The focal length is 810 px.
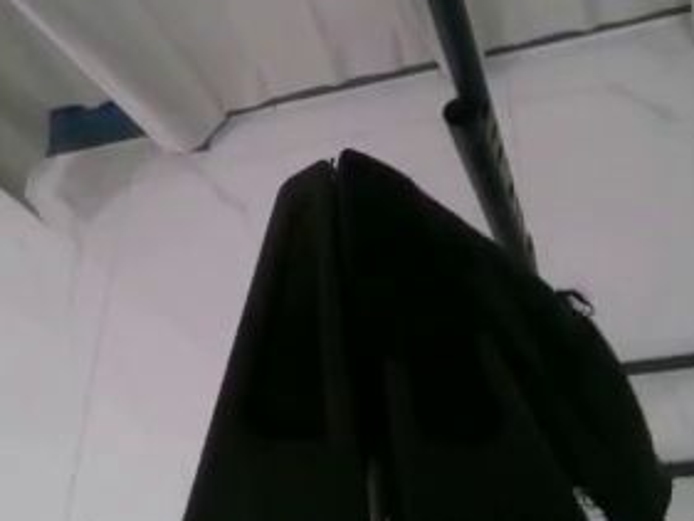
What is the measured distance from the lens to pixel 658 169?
4.232 ft

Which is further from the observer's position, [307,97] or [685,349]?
[307,97]

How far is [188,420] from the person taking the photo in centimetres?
131.4

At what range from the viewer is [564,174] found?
1.336 meters

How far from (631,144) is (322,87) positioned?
1.826 ft

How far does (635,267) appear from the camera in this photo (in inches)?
48.49

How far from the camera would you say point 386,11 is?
132.4 cm

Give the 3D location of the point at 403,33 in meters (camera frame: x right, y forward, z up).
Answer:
(0.095, 1.370, 0.389)

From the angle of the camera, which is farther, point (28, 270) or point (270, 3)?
point (28, 270)

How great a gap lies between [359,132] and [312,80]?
0.432 ft

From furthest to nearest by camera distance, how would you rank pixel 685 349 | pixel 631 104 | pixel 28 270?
pixel 28 270, pixel 631 104, pixel 685 349

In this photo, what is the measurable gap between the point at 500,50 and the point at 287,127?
1.351ft

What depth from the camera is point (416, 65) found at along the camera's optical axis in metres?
1.451

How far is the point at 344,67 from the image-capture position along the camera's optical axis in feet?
4.786

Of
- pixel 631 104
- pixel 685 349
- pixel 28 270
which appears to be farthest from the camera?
pixel 28 270

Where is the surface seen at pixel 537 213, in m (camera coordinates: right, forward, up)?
(0.299, 1.314, 0.076)

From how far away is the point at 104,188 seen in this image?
5.169ft

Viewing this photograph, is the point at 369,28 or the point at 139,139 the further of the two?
the point at 139,139

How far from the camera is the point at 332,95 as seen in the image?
5.021 ft

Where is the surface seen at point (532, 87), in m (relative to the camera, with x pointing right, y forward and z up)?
(0.320, 1.424, 0.303)

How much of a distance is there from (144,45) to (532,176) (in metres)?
0.672

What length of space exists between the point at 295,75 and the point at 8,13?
1.685ft

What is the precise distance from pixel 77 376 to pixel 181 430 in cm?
24.1
